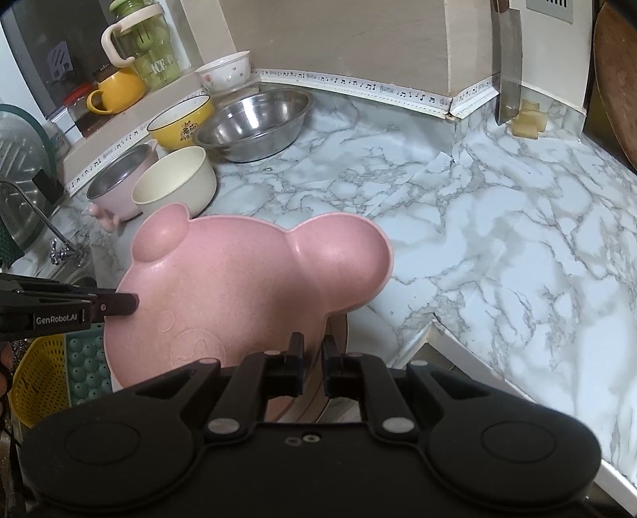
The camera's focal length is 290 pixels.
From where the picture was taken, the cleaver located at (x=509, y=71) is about 291 mm away.
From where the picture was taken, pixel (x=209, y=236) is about 220 mm away.
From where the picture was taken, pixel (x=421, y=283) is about 229 mm away.
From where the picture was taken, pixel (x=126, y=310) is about 196 mm away.
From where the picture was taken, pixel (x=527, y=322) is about 187 mm away.
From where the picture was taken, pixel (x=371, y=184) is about 313 mm away.
